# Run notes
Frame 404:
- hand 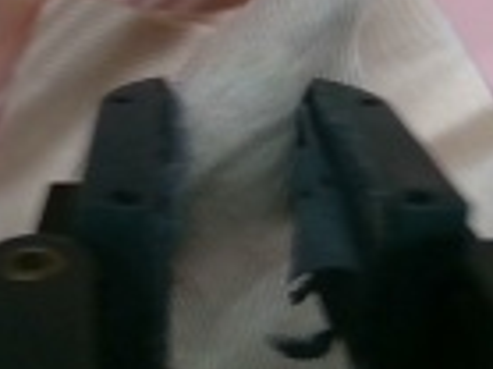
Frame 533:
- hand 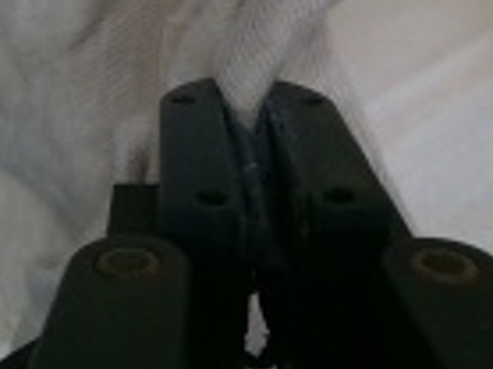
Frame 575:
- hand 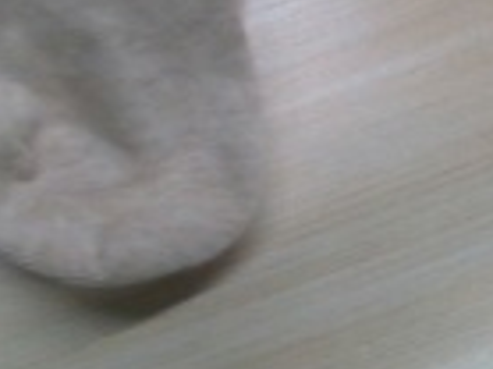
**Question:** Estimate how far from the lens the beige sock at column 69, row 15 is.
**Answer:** approximately 6.4 inches

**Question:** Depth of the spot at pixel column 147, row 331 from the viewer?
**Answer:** approximately 6.6 inches

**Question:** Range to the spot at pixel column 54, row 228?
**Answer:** approximately 6.5 inches

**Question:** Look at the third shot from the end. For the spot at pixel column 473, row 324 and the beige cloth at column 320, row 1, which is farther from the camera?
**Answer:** the beige cloth at column 320, row 1

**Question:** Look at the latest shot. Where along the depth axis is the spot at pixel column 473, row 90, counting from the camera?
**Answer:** approximately 7.3 inches

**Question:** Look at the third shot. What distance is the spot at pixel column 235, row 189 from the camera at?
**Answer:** approximately 6.9 inches

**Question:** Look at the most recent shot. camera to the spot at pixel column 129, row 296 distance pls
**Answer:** approximately 6.6 inches

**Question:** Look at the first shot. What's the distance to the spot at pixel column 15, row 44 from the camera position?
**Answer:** approximately 5.4 inches

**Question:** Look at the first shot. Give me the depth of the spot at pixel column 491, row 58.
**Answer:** approximately 5.7 inches

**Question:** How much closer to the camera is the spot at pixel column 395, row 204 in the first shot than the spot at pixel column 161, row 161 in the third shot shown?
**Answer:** 3.8 inches

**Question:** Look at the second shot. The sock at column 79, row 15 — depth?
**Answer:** approximately 5.9 inches

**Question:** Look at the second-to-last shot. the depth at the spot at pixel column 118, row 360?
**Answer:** approximately 2.4 inches

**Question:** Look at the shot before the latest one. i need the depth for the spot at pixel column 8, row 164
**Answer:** approximately 6.7 inches

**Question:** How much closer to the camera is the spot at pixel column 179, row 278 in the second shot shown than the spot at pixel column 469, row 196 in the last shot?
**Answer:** 4.2 inches

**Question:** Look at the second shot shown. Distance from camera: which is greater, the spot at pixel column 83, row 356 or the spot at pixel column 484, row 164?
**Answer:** the spot at pixel column 484, row 164

